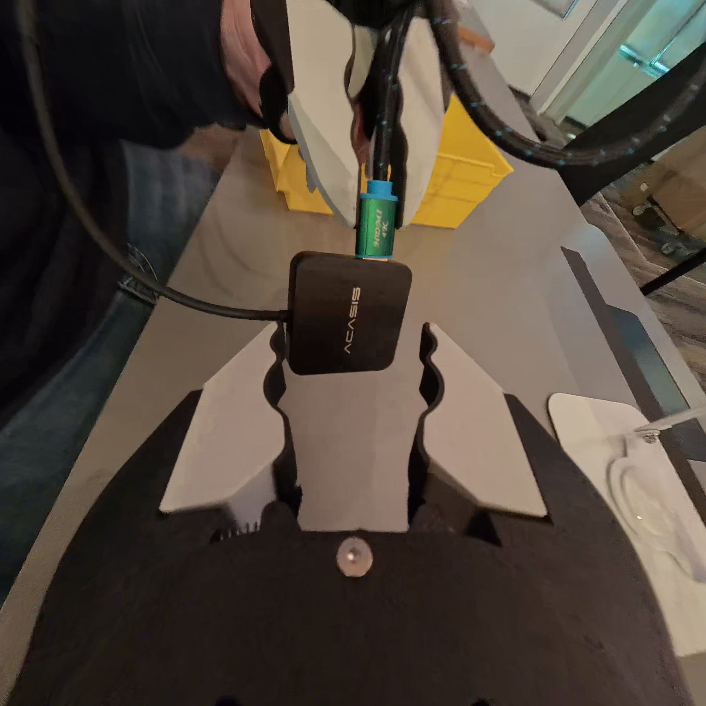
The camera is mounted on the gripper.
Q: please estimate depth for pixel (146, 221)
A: 0.29 m
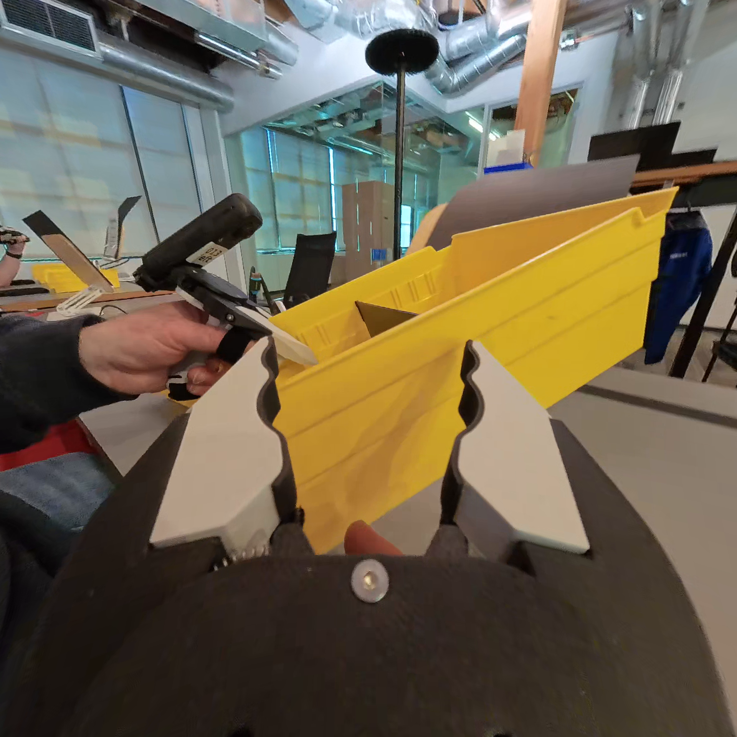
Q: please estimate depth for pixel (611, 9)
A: 2.18 m
